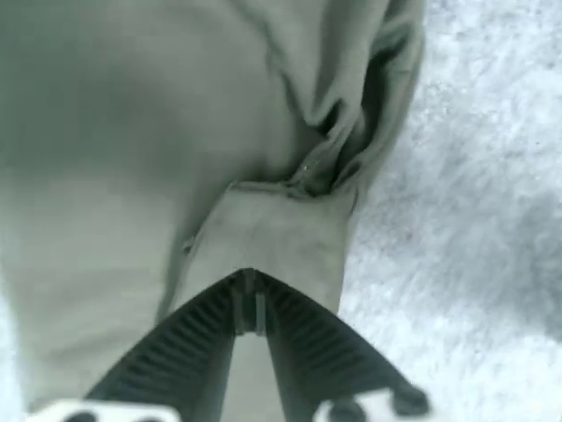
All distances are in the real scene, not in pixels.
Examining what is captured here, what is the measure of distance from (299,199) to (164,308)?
2.86 inches

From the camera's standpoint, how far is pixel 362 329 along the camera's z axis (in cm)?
20.0

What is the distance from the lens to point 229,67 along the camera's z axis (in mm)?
135

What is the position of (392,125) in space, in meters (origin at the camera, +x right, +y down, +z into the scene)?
(0.039, -0.030, 0.142)

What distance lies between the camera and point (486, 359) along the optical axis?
218 millimetres

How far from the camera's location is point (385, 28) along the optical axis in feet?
0.421

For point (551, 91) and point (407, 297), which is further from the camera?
point (407, 297)

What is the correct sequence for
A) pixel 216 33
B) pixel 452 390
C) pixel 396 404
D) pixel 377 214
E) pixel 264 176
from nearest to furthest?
pixel 396 404 → pixel 216 33 → pixel 264 176 → pixel 377 214 → pixel 452 390

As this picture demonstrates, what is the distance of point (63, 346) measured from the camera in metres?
0.172

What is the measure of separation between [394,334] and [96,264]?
0.464 ft

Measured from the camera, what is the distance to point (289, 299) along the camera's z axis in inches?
4.55

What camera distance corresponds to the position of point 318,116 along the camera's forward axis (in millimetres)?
140

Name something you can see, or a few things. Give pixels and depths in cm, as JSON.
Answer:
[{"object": "olive shirt", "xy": [128, 129], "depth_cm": 14.0}]

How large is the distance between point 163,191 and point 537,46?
0.478ft

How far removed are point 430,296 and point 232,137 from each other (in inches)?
4.80

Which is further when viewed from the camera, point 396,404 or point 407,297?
point 407,297

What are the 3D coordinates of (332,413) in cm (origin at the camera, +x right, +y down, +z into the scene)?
(0.9, 3.6, 7.4)

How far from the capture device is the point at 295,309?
0.363 feet
